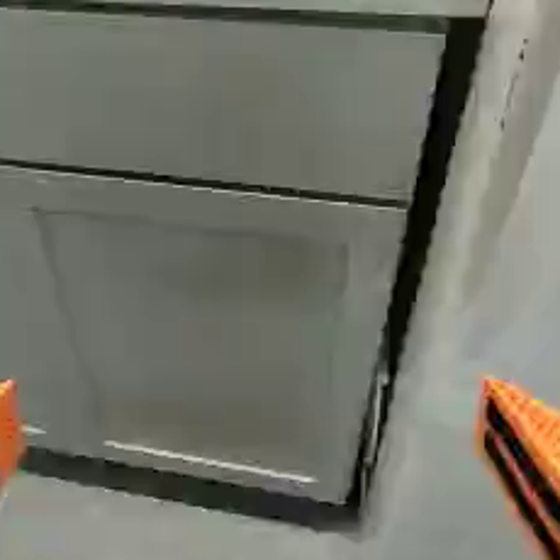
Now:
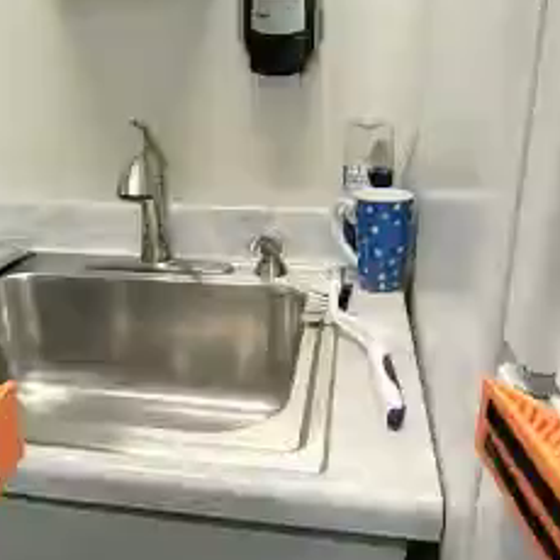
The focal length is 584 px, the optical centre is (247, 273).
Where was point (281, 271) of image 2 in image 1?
out of view
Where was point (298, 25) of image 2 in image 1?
out of view
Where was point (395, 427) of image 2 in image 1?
out of view
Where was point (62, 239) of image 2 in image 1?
out of view
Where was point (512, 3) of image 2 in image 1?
out of view
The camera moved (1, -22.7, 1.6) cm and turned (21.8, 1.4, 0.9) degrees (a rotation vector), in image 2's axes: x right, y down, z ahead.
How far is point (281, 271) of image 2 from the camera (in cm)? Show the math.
In image 1: out of view, so can't triangulate
Estimated depth ~ 94.4 cm
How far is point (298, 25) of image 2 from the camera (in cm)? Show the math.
In image 1: out of view, so can't triangulate
Estimated depth ~ 84.9 cm
